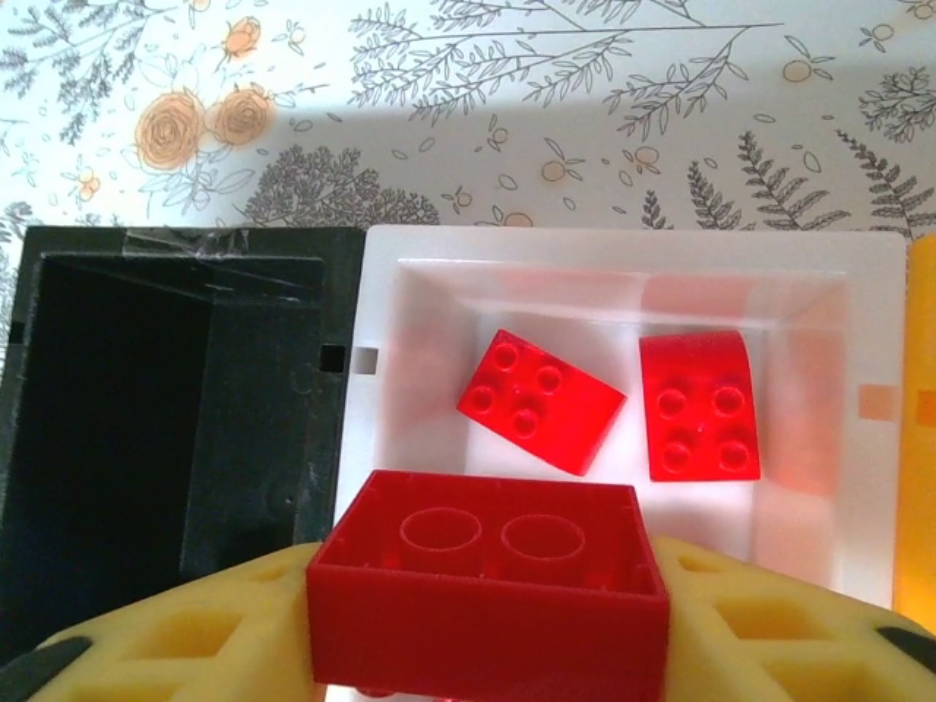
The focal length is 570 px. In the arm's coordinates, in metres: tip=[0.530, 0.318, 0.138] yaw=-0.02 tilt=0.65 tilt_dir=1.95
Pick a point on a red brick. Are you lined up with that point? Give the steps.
Red brick: at (490, 600)
Spot straight below the gripper: (479, 568)
Gap right in the image ≈ 0.008 m
Gap up in the image ≈ 0.000 m
Image right, in the arm's axes = (cos(yaw), sin(yaw)) = (cos(-0.02), sin(-0.02)) = (1.000, -0.020)
Image up, in the arm's axes = (-sin(yaw), cos(yaw)) = (0.020, 1.000)
Move = gap right × image right + gap up × image up = 0.008 × (1.000, -0.020) + 0.000 × (0.020, 1.000) = (0.008, 0.000) m
Goal = tip + move = (0.530, 0.318) + (0.008, 0.000) = (0.538, 0.318) m
Length of the move = √(0.008² + 0.000²) = 0.008 m
Lined up (within 0.02 m)? 0.008 < 0.02, so yes
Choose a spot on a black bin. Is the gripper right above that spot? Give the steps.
Black bin: at (176, 380)
Spot straight below the gripper: (479, 568)
Gap right in the image ≈ -0.154 m
Gap up in the image ≈ 0.046 m
Image right, in the arm's axes = (cos(yaw), sin(yaw)) = (cos(-0.02), sin(-0.02)) = (1.000, -0.020)
Image up, in the arm's axes = (-sin(yaw), cos(yaw)) = (0.020, 1.000)
Move = gap right × image right + gap up × image up = -0.154 × (1.000, -0.020) + 0.046 × (0.020, 1.000) = (-0.153, 0.049) m
Goal = tip + move = (0.530, 0.318) + (-0.153, 0.049) = (0.377, 0.367) m
Length of the move = √((-0.153)² + 0.049²) = 0.161 m
Lined up (within 0.02 m)? 0.161 ≥ 0.02, so no
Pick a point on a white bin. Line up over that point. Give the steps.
White bin: at (629, 249)
Spot straight below the gripper: (479, 568)
Gap right in the image ≈ 0.027 m
Gap up in the image ≈ 0.063 m
Image right, in the arm's axes = (cos(yaw), sin(yaw)) = (cos(-0.02), sin(-0.02)) = (1.000, -0.020)
Image up, in the arm's axes = (-sin(yaw), cos(yaw)) = (0.020, 1.000)
Move = gap right × image right + gap up × image up = 0.027 × (1.000, -0.020) + 0.063 × (0.020, 1.000) = (0.028, 0.062) m
Goal = tip + move = (0.530, 0.318) + (0.028, 0.062) = (0.558, 0.380) m
Length of the move = √(0.028² + 0.062²) = 0.068 m
Lined up before moving (within 0.02 m)? 0.068 ≥ 0.02, so no
